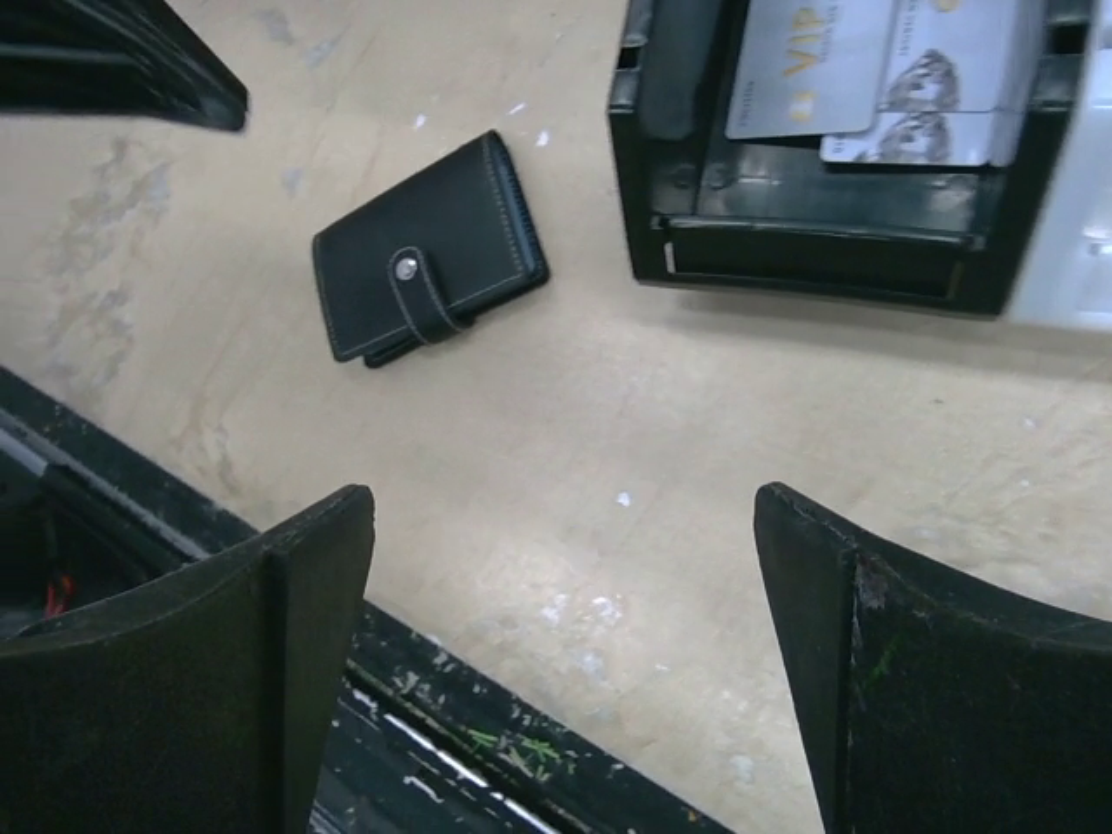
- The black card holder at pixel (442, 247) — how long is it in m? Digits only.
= 0.110
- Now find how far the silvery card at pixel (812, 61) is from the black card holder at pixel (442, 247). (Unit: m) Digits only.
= 0.164
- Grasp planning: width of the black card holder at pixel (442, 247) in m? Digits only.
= 0.075
